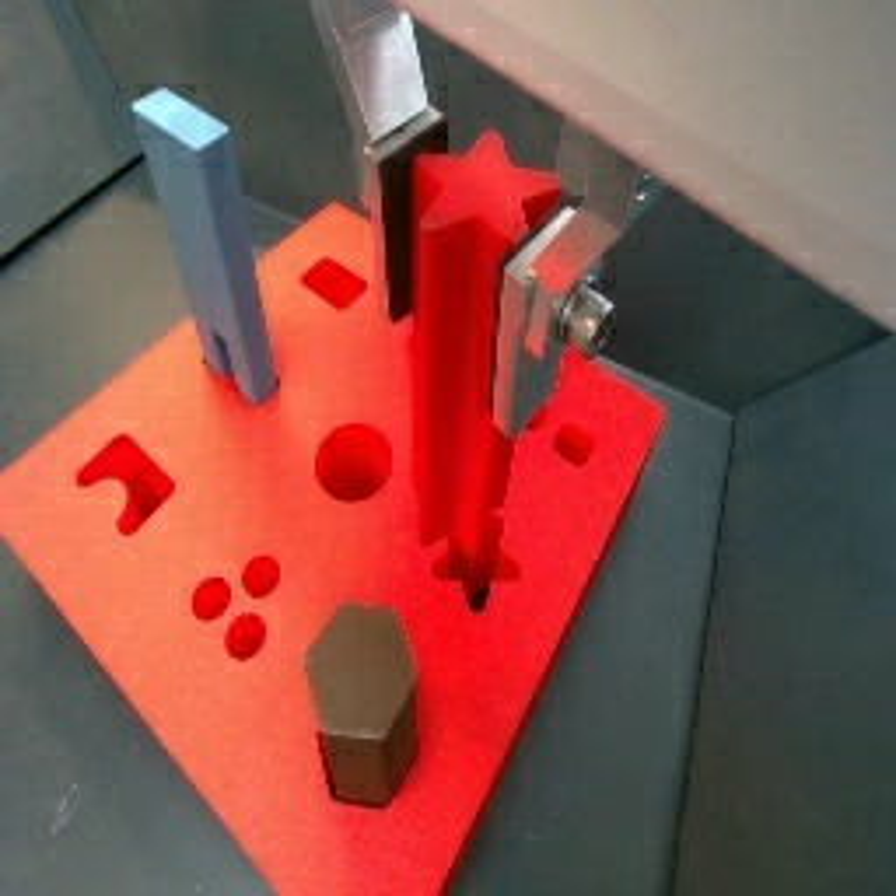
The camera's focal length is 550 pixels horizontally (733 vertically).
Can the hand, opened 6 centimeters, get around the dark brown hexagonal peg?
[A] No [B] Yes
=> B
